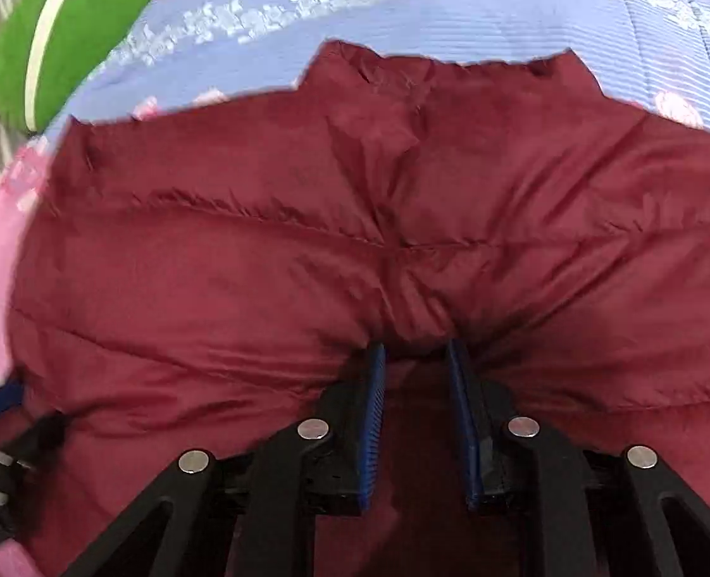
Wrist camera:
1. Where in the image do you see the jacket, and how far from the camera (in m)?
[411, 224], 0.130 meters
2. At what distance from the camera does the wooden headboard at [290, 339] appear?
Wooden headboard not visible
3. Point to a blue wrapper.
Not in this picture
